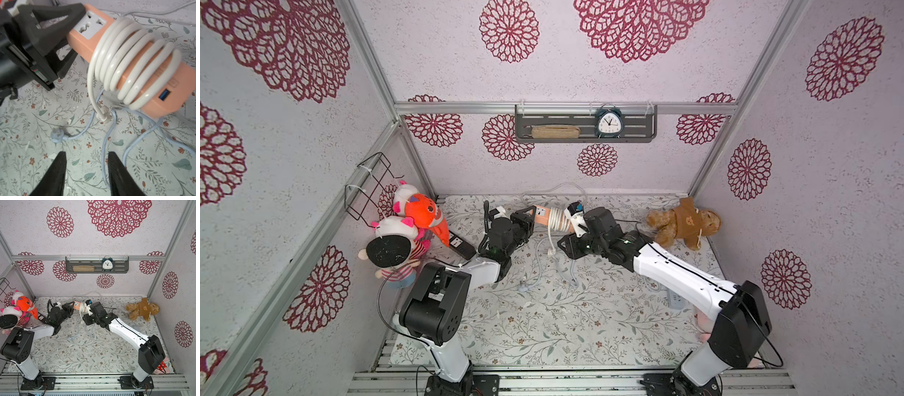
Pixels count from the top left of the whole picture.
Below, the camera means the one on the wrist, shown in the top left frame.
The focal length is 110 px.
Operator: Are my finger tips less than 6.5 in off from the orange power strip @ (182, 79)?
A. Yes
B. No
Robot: A
